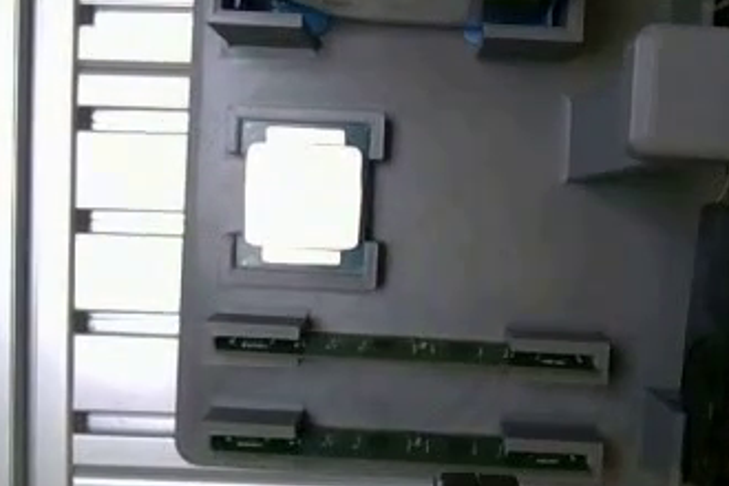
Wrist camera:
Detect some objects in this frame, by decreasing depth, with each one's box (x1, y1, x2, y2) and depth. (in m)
green RAM stick: [210, 429, 592, 475], 0.330 m
green RAM stick: [214, 331, 601, 376], 0.325 m

